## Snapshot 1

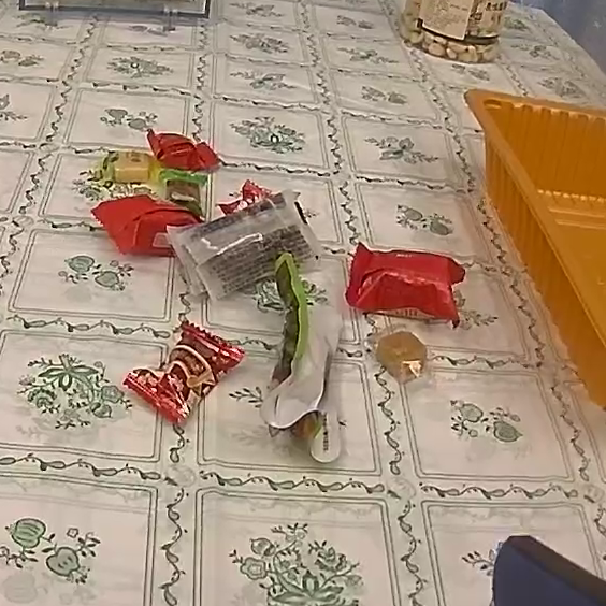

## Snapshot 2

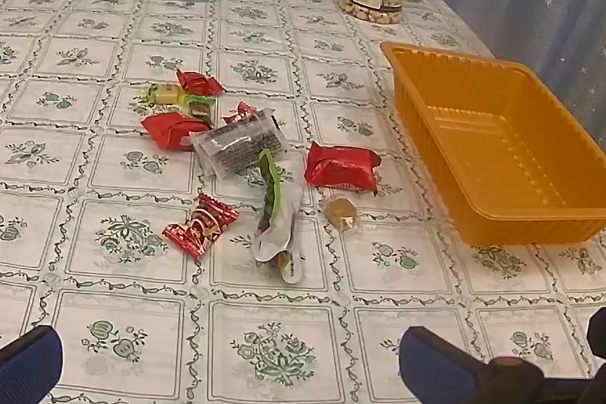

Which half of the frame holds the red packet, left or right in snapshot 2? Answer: left
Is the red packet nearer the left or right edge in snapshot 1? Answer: left
